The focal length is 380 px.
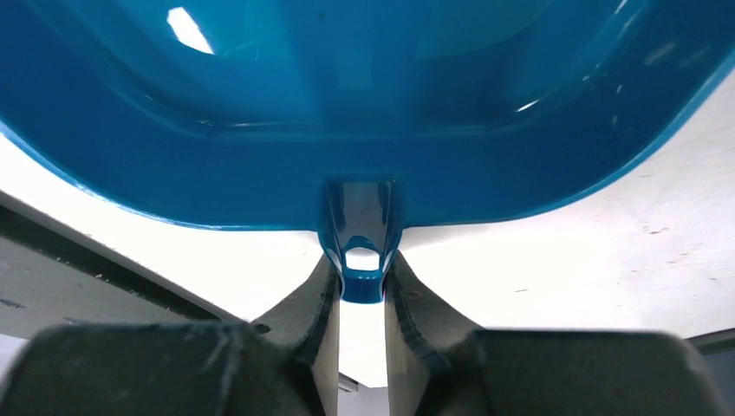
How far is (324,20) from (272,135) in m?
0.04

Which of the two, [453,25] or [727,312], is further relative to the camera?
[727,312]

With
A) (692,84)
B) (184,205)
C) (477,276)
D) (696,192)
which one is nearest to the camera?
(692,84)

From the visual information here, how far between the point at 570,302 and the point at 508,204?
0.550 feet

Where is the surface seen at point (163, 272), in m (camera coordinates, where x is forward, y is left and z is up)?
(0.170, 0.091, -0.029)

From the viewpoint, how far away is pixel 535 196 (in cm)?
9.3

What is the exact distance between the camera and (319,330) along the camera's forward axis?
2.89 inches

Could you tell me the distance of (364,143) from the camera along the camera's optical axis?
108 millimetres

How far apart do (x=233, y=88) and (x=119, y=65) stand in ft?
0.09

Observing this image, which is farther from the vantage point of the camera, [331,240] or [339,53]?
[331,240]

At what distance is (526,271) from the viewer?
18.0 centimetres

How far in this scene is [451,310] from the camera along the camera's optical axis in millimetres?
88

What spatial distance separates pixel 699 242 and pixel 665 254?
0.01 metres

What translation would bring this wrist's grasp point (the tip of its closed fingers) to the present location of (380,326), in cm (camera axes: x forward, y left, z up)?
(10.7, -1.2, -6.3)

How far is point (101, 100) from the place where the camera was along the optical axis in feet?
0.29

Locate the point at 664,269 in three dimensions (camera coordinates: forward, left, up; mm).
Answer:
(183, -150, -31)

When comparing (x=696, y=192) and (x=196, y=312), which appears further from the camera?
(x=196, y=312)

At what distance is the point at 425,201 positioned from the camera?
100 mm

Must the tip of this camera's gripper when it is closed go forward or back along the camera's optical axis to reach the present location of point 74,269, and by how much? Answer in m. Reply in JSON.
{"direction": "forward", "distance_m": 0.026}

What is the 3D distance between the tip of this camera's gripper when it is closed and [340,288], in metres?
0.04

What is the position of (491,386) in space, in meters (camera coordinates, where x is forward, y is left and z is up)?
(0.031, -0.011, -0.015)

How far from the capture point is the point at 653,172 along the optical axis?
0.11 m

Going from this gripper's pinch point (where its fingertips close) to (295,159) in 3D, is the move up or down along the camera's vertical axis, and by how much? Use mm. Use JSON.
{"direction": "up", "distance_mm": 31}

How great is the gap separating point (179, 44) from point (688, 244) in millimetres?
204

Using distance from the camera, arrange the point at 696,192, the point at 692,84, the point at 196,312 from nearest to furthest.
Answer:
1. the point at 692,84
2. the point at 696,192
3. the point at 196,312

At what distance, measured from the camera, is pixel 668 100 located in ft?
0.24

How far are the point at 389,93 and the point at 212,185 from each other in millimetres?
53
